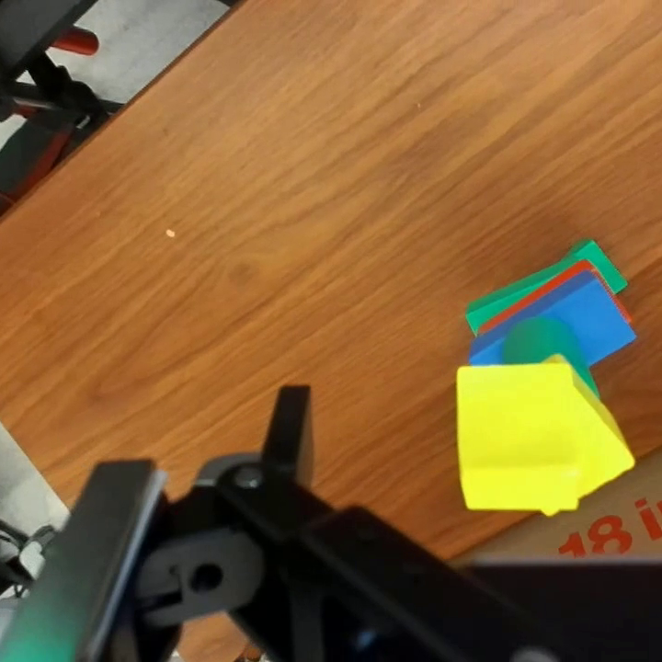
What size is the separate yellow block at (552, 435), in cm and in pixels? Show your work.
True size ~ 4.1 cm
Opposite edges: (458, 446), (617, 428)
Size in the image = sqrt((617 - 458)**2 + (446 - 428)**2) = 160 px
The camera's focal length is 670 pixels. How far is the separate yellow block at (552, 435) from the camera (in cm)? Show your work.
Distance = focal length * true size / size in the image = 670 * 4.1 / 160 = 17.2 cm
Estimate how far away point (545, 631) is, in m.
0.074
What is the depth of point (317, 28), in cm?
37.0
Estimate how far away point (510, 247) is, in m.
0.380
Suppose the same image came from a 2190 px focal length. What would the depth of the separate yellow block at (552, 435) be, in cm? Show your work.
Distance = focal length * true size / size in the image = 2190 * 4.1 / 160 = 56.1 cm
